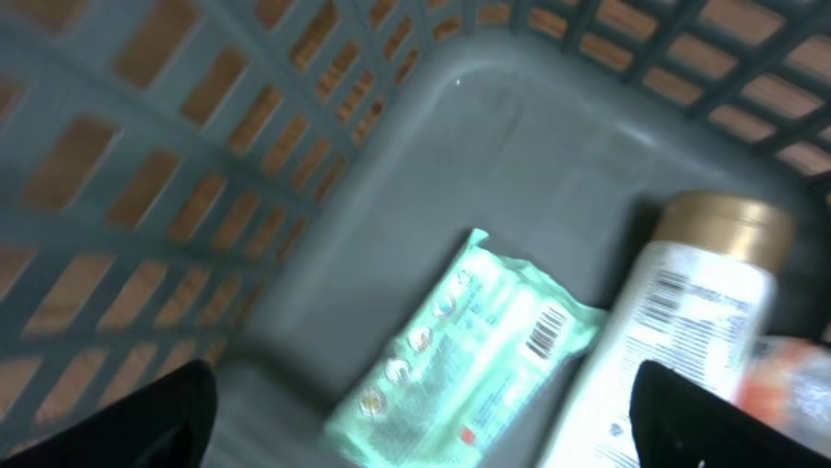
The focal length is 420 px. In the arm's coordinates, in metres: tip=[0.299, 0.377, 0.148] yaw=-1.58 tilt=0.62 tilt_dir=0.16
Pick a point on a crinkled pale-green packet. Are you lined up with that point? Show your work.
Crinkled pale-green packet: pixel (495, 330)
Where the gripper would land if lowered straight down: (441, 339)
Offset right in the image: about 0.026 m
Offset up in the image: about 0.005 m
Image right, in the arm's axes = (cos(yaw), sin(yaw)) = (cos(-1.58), sin(-1.58)) = (-0.009, -1.000)
Image up, in the arm's axes = (-sin(yaw), cos(yaw)) = (1.000, -0.009)
Move = offset right * image right + offset up * image up = 0.026 * (-0.009, -1.000) + 0.005 * (1.000, -0.009) = (0.005, -0.026) m
New position = tip + move = (0.299, 0.377) + (0.005, -0.026) = (0.304, 0.351) m
Distance to move = sqrt(0.005^2 + (-0.026)^2) = 0.026 m
Lined up (within 0.02 m)? 0.026 >= 0.02, so no
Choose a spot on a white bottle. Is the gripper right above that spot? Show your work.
White bottle: pixel (699, 290)
Where the gripper would land if lowered straight down: (441, 339)
Offset right in the image: about 0.107 m
Offset up in the image: about 0.025 m
Image right, in the arm's axes = (cos(yaw), sin(yaw)) = (cos(-1.58), sin(-1.58)) = (-0.009, -1.000)
Image up, in the arm's axes = (-sin(yaw), cos(yaw)) = (1.000, -0.009)
Move = offset right * image right + offset up * image up = 0.107 * (-0.009, -1.000) + 0.025 * (1.000, -0.009) = (0.024, -0.107) m
New position = tip + move = (0.299, 0.377) + (0.024, -0.107) = (0.323, 0.270) m
Distance to move = sqrt(0.024^2 + (-0.107)^2) = 0.110 m
Lined up (within 0.02 m)? 0.110 >= 0.02, so no
